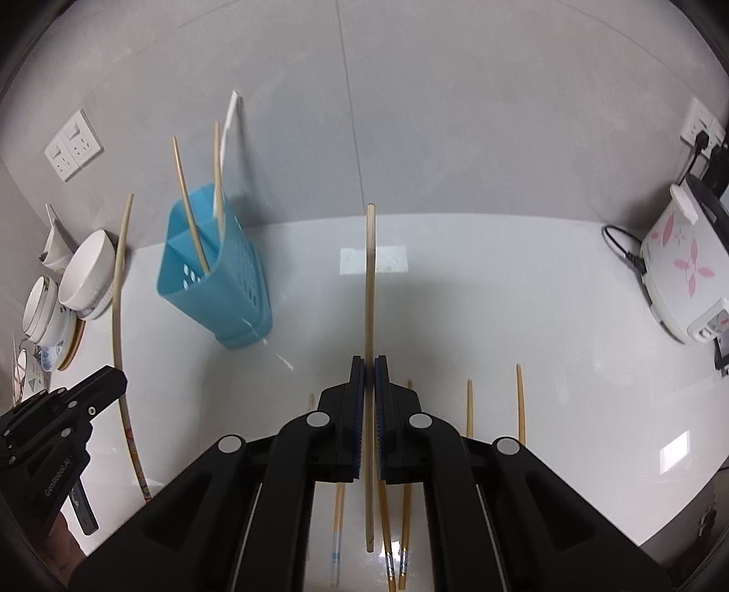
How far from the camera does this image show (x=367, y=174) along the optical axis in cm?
34.0

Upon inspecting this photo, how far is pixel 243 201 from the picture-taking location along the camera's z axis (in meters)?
0.369

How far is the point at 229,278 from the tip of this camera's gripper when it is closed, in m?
0.182

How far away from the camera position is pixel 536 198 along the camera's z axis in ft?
1.158

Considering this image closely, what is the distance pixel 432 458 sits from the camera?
64 mm

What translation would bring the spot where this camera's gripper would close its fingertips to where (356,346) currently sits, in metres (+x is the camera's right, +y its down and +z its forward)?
(-0.018, 0.019, 0.180)

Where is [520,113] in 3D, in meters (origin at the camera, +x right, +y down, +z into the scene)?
(0.172, -0.213, 0.242)

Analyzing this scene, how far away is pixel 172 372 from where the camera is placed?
11.99 inches

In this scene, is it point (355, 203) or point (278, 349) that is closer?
point (278, 349)

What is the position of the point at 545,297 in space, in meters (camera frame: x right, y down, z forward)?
(0.227, 0.001, 0.319)

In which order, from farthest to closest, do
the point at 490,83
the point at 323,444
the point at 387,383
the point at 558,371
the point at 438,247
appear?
the point at 438,247, the point at 558,371, the point at 490,83, the point at 387,383, the point at 323,444

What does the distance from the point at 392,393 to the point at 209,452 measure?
6.5cm

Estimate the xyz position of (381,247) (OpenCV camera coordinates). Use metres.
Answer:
(0.012, -0.066, 0.376)

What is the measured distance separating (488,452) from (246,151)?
37.6cm

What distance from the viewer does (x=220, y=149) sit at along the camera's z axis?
0.250 metres

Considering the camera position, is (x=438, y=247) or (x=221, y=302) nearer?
(x=221, y=302)

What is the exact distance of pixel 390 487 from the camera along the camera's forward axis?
0.756ft

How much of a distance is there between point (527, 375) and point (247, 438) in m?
0.320

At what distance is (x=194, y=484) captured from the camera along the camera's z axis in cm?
5.0

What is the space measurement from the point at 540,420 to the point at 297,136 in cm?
42.5

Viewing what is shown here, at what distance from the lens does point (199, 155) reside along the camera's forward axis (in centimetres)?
28.8

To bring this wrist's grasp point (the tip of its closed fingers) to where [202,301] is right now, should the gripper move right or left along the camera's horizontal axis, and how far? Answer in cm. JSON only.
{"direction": "left", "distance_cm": 15.8}

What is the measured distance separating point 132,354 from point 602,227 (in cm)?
83.3

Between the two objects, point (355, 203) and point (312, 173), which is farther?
point (355, 203)

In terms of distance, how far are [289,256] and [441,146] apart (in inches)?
9.81

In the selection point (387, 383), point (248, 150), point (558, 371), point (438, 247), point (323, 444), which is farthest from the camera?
point (438, 247)

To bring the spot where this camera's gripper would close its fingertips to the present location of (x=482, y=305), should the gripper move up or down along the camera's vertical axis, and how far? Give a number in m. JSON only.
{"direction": "up", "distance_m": 0.026}
